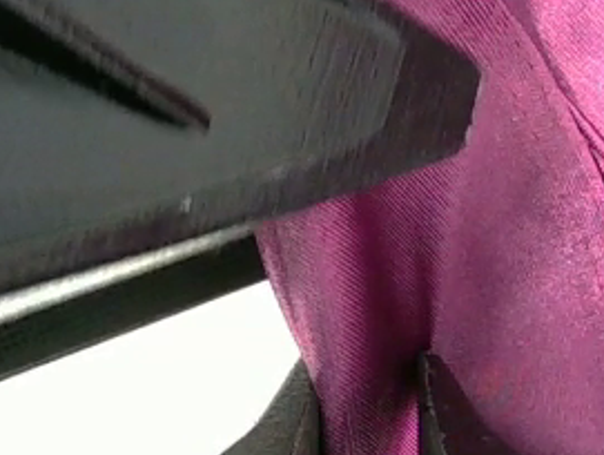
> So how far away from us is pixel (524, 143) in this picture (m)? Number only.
0.117
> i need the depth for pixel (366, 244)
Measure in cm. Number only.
12.9
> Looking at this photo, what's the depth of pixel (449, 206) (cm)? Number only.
12.7
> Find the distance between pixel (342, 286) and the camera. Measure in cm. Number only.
12.8
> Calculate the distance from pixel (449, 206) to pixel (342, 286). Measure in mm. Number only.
20
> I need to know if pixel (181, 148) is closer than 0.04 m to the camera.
nope
